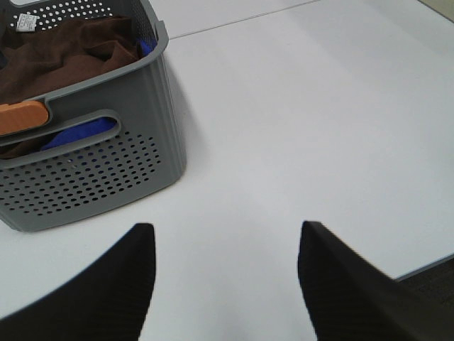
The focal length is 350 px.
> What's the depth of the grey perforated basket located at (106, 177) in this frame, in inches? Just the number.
15
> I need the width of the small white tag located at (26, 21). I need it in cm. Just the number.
3
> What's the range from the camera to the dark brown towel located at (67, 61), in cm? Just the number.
49
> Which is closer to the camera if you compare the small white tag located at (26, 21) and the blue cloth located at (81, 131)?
blue cloth
